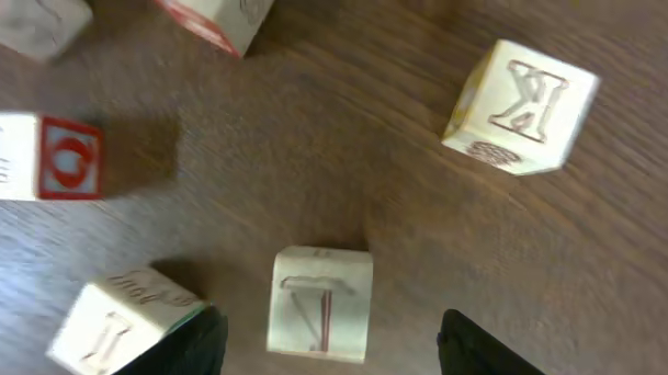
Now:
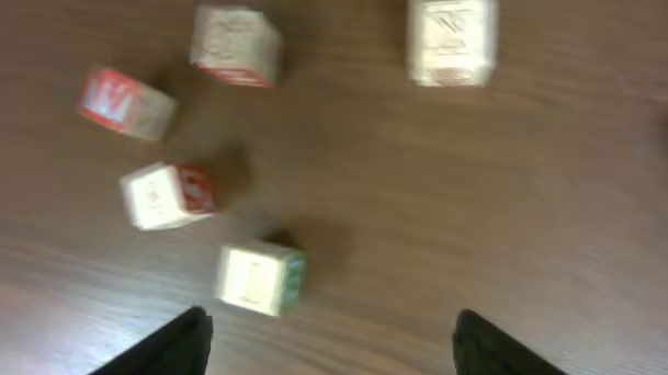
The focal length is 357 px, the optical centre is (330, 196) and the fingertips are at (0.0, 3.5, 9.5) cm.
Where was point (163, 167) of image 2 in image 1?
[24, 111]
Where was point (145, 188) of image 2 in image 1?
out of view
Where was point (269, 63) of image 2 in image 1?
[249, 21]
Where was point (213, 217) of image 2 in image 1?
[89, 206]
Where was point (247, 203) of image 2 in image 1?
[149, 205]
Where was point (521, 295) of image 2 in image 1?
out of view
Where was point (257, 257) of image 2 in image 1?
[121, 307]
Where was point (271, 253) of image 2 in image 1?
[149, 305]
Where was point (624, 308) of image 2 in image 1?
out of view
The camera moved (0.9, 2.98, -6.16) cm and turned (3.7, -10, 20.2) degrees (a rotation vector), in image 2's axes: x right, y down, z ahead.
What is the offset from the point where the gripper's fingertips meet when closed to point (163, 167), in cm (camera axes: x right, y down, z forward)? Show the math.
Same point in image 1: (24, 111)
Lens distortion: small
Without the rotation = (24, 111) rotated by (-3.7, 10, -20.2) degrees = (114, 230)
Parallax in y = 230 - 167 = 63 px
Pixels from centre = 230 - 196 = 34 px
Depth = (focal length × move down - pixels from centre × move ahead) / parallax = (357 × 2.98 - 34 × (-6.16)) / 63 = (1063.86 - (-209.44)) / 63 = 1273.3 / 63 = 20.2 cm
Right of the camera = (x - centre x) × depth / focal length = (163 - 330) × 20.2 / 357 = -9.4 cm
Down from the camera = (y - centre y) × depth / focal length = (167 - 196) × 20.2 / 357 = -1.6 cm
From the fingertips = (right, down, depth) - fingertips = (-9.4, -1.6, 20.2) - (0.0, 3.5, 9.5) = (-9.4, -5.1, 10.7) cm
Would closing now pinch that exact spot? no
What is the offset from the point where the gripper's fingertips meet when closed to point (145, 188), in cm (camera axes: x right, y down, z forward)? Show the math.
Same point in image 1: out of view, so can't triangulate
Depth by eye ≈ 20.0 cm
Right of the camera = (x - centre x) × depth / focal length = (145 - 330) × 20.0 / 357 = -10.4 cm
Down from the camera = (y - centre y) × depth / focal length = (188 - 196) × 20.0 / 357 = -0.4 cm
From the fingertips = (right, down, depth) - fingertips = (-10.4, -0.4, 20.0) - (0.0, 3.5, 9.5) = (-10.4, -3.9, 10.5) cm
Would closing now pinch that exact spot? no
